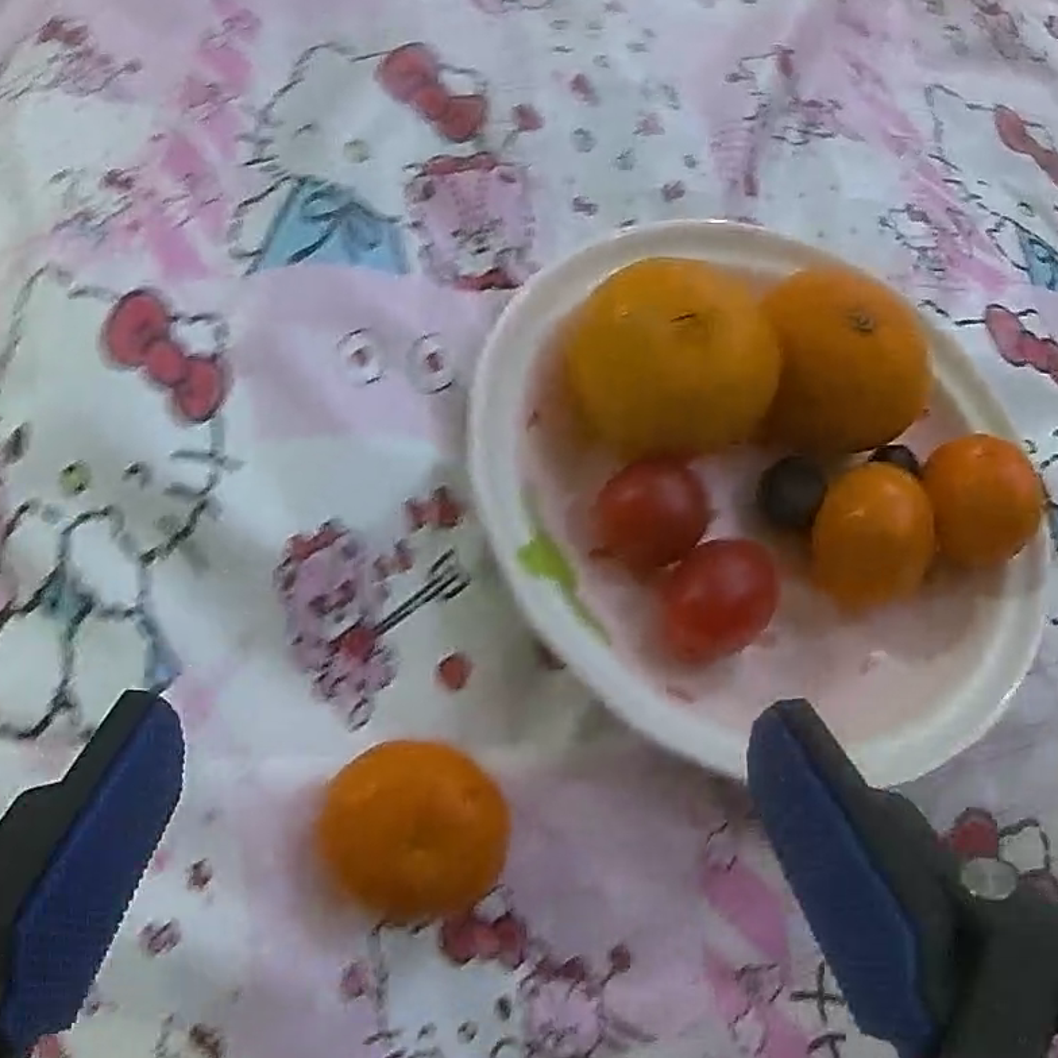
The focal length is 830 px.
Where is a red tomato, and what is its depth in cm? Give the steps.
Pixel: (724, 590)
Edge pixels: (716, 541), (725, 656)
Size in pixels = √((725 - 716)² + (656 - 541)²) = 115 px
True size ≈ 3.1 cm
Distance from the camera = focal length × true size / size in pixels = 830 × 3.1 / 115 = 22.4 cm
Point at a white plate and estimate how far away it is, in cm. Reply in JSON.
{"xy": [911, 682], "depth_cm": 22.1}
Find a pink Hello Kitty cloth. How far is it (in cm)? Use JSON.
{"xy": [319, 12], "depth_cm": 32.8}
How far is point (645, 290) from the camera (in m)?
0.227
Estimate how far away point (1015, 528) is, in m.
0.218
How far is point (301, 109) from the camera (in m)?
0.290
